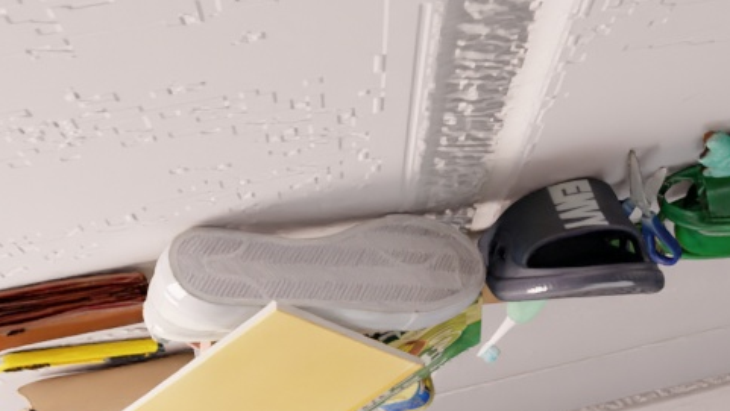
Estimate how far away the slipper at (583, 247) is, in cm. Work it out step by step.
Edge pixels: (484, 264), (659, 266)
Physical size parallel to the image plane ≈ 12.9 cm
Size in the image = sqrt((659 - 484)^2 + (266 - 264)^2) = 175 px
Focal length ≈ 1390 px
Distance from the camera = focal length * physical size / size in the image = 1390 * 12.9 / 175 = 102.5 cm
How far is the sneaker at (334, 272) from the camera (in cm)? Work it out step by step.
Edge pixels: (148, 289), (485, 267)
Physical size parallel to the image plane ≈ 23.1 cm
Size in the image = sqrt((485 - 148)^2 + (289 - 267)^2) = 338 px
Distance from the camera = focal length * physical size / size in the image = 1390 * 23.1 / 338 = 95.0 cm
